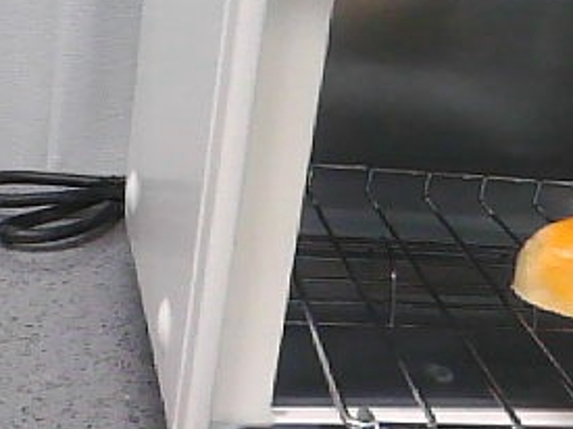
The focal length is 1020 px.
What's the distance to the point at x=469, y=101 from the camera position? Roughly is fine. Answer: It's 0.53 meters away.
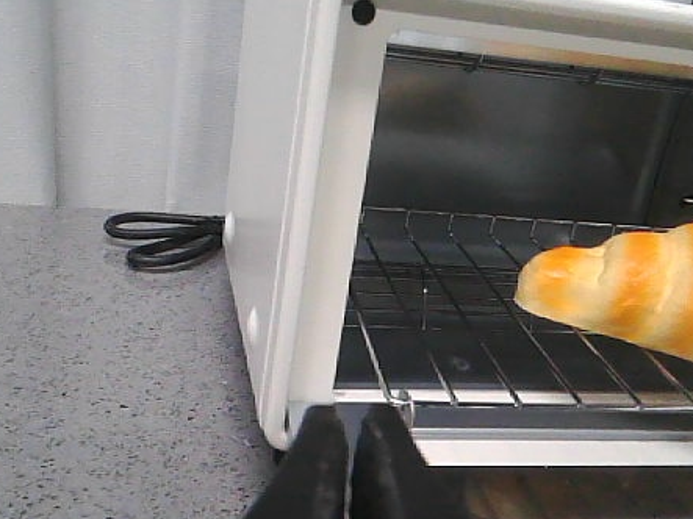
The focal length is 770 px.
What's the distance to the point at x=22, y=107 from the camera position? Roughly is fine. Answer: It's 0.55 meters away.
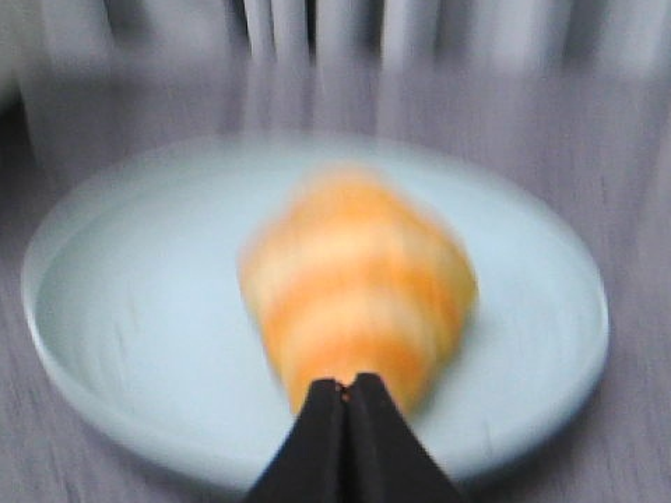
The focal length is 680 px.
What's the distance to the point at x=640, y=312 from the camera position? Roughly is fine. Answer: It's 0.28 meters away.
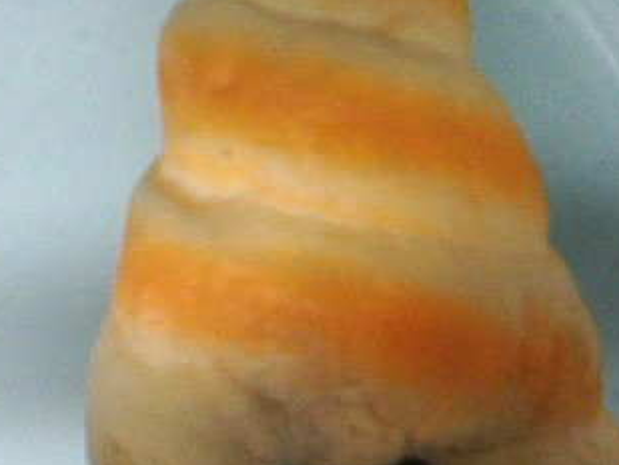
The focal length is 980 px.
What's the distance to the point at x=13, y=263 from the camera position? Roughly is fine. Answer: It's 0.18 meters away.
